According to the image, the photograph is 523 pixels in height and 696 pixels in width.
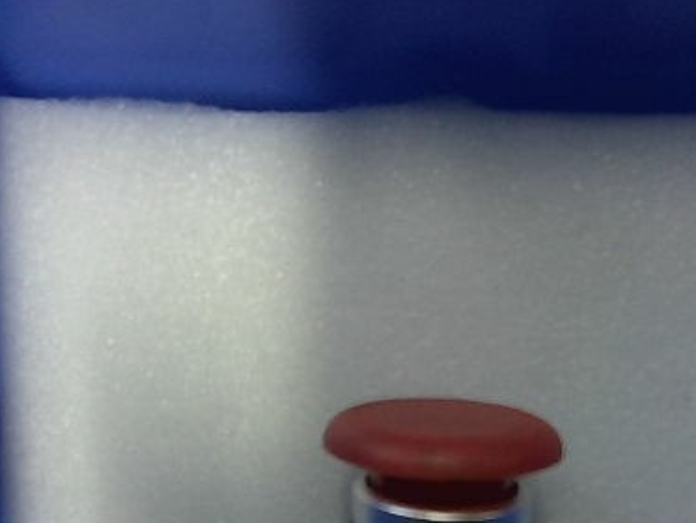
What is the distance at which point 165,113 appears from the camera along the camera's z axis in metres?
0.164

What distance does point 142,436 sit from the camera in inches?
6.43

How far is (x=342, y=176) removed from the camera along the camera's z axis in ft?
0.538

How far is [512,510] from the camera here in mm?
137

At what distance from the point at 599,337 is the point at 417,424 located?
43 mm

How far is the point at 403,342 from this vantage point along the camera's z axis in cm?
16.4

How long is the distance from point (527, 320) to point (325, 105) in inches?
2.19

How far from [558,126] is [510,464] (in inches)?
2.56

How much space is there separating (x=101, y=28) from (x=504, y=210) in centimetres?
7.8

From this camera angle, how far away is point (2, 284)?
16.3cm

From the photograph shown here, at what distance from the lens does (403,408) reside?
6.12 inches

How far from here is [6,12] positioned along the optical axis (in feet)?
0.477

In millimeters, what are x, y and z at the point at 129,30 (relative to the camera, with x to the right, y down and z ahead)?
(-37, -38, 150)

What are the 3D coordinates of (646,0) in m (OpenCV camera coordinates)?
(0.048, -0.042, 0.142)

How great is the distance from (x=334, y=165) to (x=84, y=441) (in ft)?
0.231

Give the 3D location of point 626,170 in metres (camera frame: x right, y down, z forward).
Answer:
(0.052, -0.017, 0.164)

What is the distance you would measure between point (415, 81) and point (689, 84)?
0.164 ft

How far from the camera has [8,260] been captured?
16.3cm
